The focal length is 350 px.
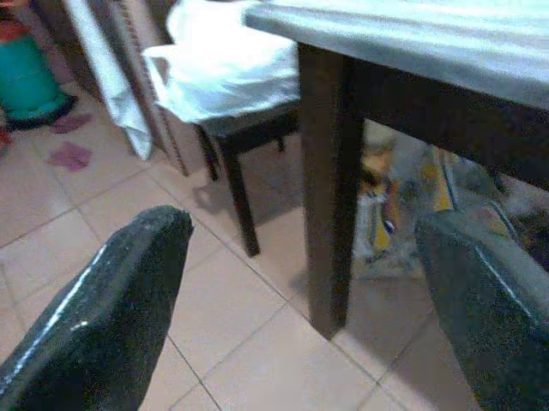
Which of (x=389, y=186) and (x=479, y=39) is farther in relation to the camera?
(x=389, y=186)

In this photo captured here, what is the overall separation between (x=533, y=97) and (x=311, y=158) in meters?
0.276

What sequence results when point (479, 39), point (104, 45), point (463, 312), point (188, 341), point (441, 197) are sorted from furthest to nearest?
point (104, 45), point (188, 341), point (441, 197), point (479, 39), point (463, 312)

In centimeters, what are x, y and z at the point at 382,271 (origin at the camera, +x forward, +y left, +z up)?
(87.8, -27.0, -18.0)

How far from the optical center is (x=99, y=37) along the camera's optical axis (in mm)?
1055

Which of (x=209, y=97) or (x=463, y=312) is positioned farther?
(x=209, y=97)

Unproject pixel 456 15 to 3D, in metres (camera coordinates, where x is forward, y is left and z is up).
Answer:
(0.255, -0.133, 0.136)

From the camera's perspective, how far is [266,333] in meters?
0.840

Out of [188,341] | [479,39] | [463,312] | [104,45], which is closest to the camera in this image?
[463,312]

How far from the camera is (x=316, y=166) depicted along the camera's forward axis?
457mm

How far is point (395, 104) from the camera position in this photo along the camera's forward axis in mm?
315

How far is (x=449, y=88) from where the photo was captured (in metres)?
0.265

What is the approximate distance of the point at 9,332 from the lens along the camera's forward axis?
93.0 centimetres

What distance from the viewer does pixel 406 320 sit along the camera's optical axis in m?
0.818

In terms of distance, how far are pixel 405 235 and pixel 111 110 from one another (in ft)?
3.401

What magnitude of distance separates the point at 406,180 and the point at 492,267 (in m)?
0.817

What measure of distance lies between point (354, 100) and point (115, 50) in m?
1.028

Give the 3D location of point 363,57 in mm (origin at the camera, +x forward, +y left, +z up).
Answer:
(275, -70, 113)

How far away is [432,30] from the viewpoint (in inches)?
9.50

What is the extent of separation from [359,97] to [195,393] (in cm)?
73.6

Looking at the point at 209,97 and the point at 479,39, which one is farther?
the point at 209,97

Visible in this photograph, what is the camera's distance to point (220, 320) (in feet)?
2.878

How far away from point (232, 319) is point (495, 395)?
861 millimetres
